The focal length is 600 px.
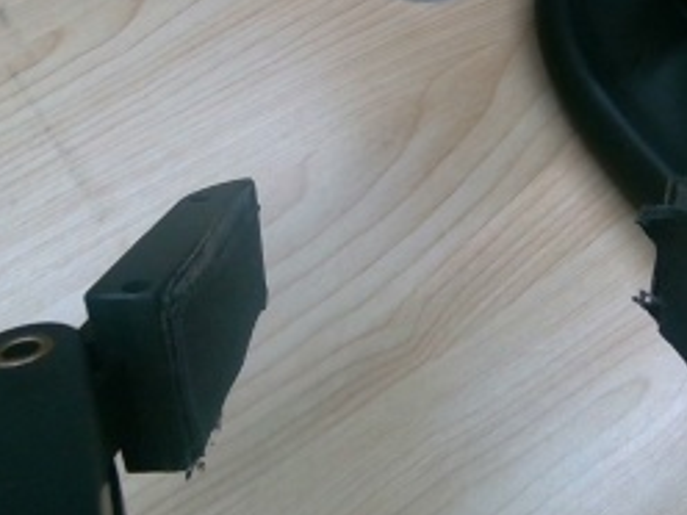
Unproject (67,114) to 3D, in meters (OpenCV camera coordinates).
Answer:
(-0.098, -0.052, 0.228)

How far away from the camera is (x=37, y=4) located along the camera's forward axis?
0.24m

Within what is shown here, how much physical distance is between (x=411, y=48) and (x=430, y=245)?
0.266ft

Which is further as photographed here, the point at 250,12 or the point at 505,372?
the point at 250,12

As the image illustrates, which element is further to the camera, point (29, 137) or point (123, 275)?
point (29, 137)

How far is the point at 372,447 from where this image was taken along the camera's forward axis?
0.19 m

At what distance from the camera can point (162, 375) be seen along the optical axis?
0.258 feet

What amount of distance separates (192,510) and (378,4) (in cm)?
19.3

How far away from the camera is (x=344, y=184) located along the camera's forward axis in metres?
0.22

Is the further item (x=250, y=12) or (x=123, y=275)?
(x=250, y=12)

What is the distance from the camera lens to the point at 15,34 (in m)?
0.24

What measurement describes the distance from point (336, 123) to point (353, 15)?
1.92 inches

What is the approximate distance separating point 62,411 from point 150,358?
0.042 feet

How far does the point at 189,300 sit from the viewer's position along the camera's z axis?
0.08m

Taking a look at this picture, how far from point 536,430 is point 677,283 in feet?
0.36

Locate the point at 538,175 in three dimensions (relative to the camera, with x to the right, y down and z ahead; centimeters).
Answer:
(7.3, -3.0, 21.5)

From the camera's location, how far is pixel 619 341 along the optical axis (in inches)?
7.74

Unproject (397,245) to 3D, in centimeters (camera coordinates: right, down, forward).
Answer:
(1.9, -0.4, 21.0)

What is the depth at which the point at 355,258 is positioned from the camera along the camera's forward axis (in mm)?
209

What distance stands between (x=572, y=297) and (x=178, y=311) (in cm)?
15.9

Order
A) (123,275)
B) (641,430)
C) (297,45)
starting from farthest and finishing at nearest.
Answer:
1. (297,45)
2. (641,430)
3. (123,275)

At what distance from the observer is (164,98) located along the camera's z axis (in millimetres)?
229

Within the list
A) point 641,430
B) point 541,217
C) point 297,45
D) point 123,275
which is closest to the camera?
point 123,275
